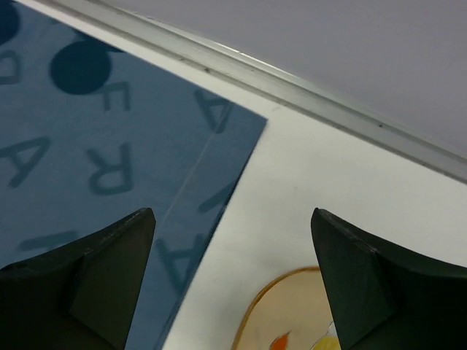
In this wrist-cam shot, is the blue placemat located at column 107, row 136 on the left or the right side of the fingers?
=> Pretty sure it's left.
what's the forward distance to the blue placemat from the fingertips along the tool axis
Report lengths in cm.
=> 15.8cm or so.
